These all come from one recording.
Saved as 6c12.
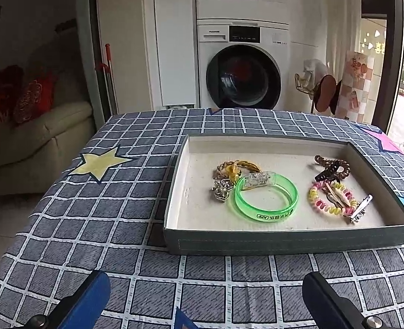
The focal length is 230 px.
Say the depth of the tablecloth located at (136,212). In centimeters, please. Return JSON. {"result_cm": 26.6}
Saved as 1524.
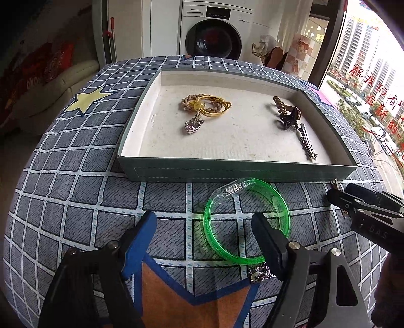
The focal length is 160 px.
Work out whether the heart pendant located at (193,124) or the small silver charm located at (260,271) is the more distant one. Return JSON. {"result": "heart pendant"}
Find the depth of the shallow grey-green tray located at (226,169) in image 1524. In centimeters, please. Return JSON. {"result_cm": 12.6}
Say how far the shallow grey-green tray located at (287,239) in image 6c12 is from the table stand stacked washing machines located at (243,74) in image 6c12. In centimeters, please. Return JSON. {"result_cm": 132.5}
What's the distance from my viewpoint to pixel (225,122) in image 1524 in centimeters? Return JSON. {"result_cm": 19.3}
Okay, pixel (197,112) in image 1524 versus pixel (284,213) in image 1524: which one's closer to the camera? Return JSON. {"result": "pixel (284,213) in image 1524"}
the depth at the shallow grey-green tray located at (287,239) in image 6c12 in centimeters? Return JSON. {"result_cm": 19.0}
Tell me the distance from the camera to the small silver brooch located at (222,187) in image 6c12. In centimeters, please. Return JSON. {"result_cm": 28.0}
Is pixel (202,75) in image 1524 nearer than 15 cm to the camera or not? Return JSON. {"result": false}
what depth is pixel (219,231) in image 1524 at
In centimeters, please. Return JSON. {"result_cm": 12.1}
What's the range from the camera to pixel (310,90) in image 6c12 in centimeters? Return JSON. {"result_cm": 132.2}
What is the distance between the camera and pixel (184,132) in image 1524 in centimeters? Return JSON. {"result_cm": 17.8}
